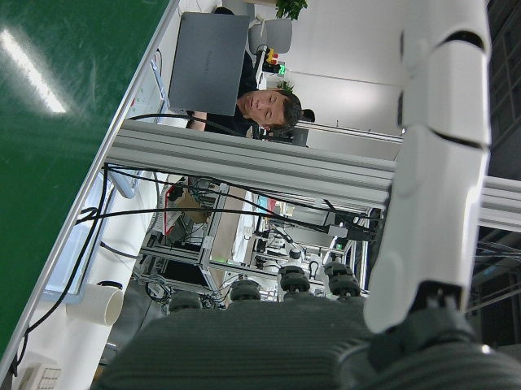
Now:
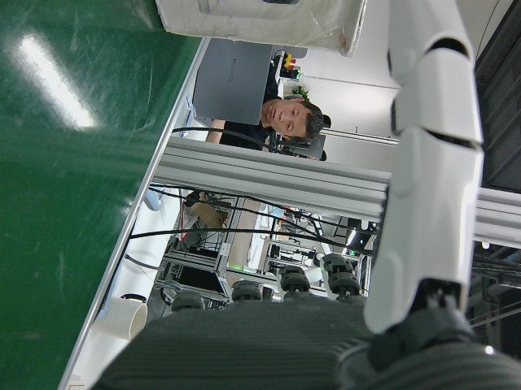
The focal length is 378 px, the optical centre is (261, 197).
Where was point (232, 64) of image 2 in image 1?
[207, 56]
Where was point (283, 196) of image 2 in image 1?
[240, 176]
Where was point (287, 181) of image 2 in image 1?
[244, 162]
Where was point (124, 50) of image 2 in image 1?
[67, 30]
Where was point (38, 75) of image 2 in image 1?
out of view
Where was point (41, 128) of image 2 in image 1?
out of view
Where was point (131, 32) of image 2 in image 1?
[75, 14]
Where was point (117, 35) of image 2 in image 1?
[59, 15]
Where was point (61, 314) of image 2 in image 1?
[9, 270]
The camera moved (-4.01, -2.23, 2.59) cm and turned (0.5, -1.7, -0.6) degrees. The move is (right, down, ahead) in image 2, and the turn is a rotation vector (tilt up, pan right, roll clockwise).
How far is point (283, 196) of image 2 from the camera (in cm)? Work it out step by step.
Same point in image 1: (240, 176)
Lens distortion: small
Without the rotation = (240, 176) rotated by (-0.5, 1.7, 0.6) degrees = (251, 179)
Shift in x = 251 − 283 = -32 px
Pixels from centre = 251 − 261 = -10 px
Depth = (focal length × move right − pixels from centre × move ahead) ÷ shift = (378 × (-4.01) − (-10) × 2.59) ÷ (-32) = (-1515.78 − (-25.9)) ÷ (-32) = -1489.88 ÷ (-32) = 46.6 cm
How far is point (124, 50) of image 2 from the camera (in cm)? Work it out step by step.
Same point in image 1: (67, 30)
Lens distortion: small
Without the rotation = (67, 30) rotated by (-0.5, 1.7, 0.6) degrees = (83, 34)
Shift in x = 83 − 124 = -41 px
Pixels from centre = 83 − 261 = -178 px
Depth = (focal length × move right − pixels from centre × move ahead) ÷ shift = (378 × (-4.01) − (-178) × 2.59) ÷ (-41) = (-1515.78 − (-461.02)) ÷ (-41) = -1054.76 ÷ (-41) = 25.7 cm
